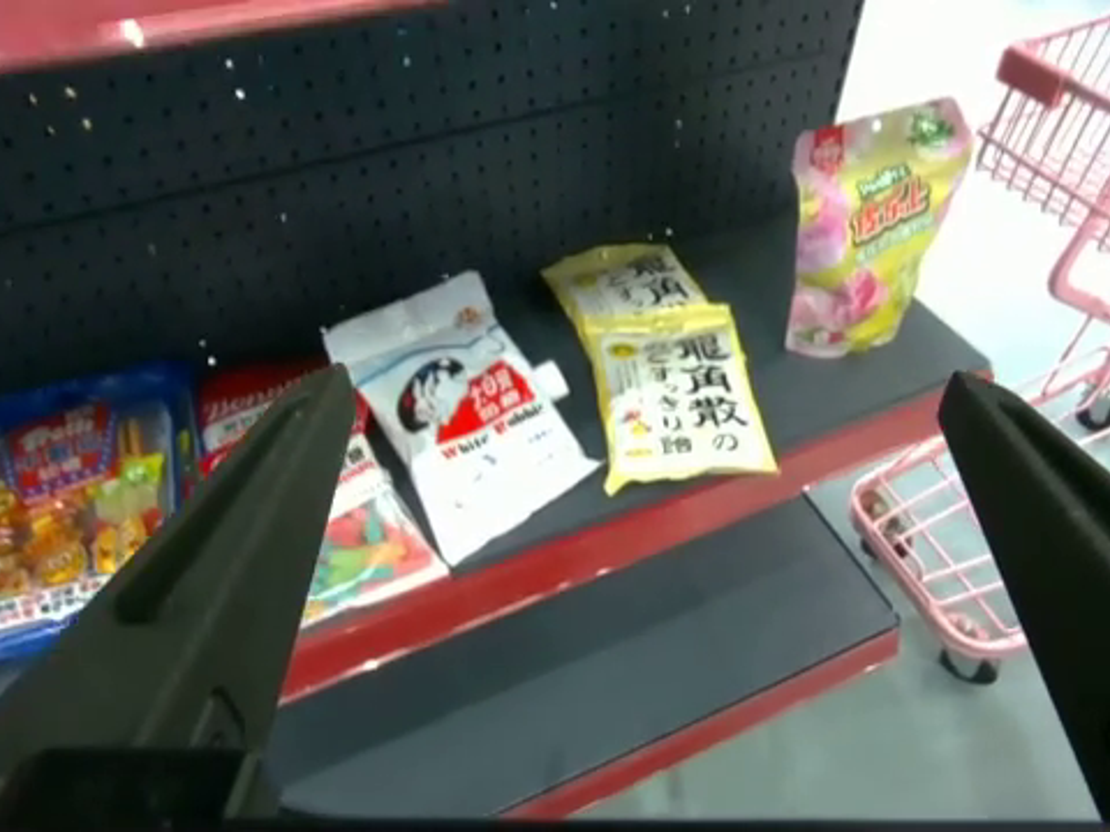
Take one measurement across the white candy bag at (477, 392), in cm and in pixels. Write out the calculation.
True span ≈ 12.0 cm
Opposite edges: (395, 445), (525, 362)
Span in pixels = sqrt((525 - 395)^2 + (445 - 362)^2) = 154 px
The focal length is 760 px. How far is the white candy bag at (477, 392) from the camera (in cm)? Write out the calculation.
Depth = focal length * true span / span in pixels = 760 * 12.0 / 154 = 59.2 cm
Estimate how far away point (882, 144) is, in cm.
59.0
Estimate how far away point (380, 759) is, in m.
0.812
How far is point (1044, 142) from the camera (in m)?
0.645
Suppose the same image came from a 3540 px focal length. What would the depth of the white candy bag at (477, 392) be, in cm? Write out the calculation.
Depth = focal length * true span / span in pixels = 3540 * 12.0 / 154 = 275.8 cm
